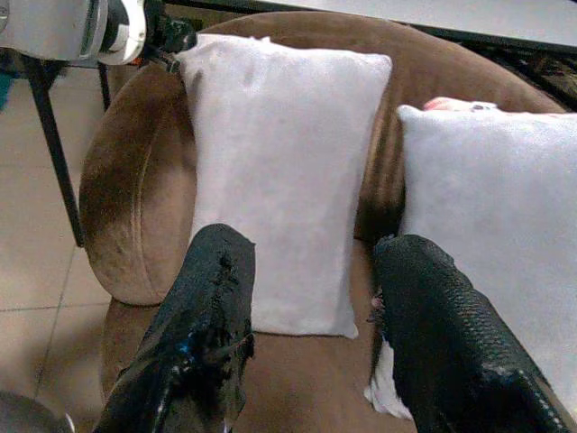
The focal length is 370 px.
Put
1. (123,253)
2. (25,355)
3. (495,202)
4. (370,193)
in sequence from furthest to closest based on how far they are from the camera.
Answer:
(25,355), (370,193), (123,253), (495,202)

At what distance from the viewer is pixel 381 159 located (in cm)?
63.8

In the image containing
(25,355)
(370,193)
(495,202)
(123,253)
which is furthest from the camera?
(25,355)

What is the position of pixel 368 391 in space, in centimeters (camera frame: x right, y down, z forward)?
(10.9, 23.9, 49.7)

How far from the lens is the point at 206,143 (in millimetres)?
476

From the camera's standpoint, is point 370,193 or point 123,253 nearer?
point 123,253

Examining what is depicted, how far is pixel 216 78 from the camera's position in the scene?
0.461 metres

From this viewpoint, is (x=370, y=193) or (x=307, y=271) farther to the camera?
(x=370, y=193)

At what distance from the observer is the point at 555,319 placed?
1.288 feet

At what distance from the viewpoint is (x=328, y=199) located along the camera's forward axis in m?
0.500

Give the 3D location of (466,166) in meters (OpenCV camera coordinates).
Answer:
(0.193, -0.051, 0.397)

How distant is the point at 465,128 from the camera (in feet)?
1.333

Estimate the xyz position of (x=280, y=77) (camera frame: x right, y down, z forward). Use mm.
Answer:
(-9, -171, 462)

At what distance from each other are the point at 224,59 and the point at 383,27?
0.323m

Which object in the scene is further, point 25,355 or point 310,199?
point 25,355

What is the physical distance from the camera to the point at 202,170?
0.484 meters

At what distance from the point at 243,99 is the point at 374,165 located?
0.921ft

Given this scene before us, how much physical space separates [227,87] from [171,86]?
10.0 centimetres

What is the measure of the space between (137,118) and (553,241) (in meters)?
0.506

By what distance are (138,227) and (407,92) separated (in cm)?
47.2

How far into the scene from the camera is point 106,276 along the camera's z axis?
1.571 feet

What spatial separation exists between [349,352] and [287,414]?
132 mm

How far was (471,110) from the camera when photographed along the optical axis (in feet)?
1.409
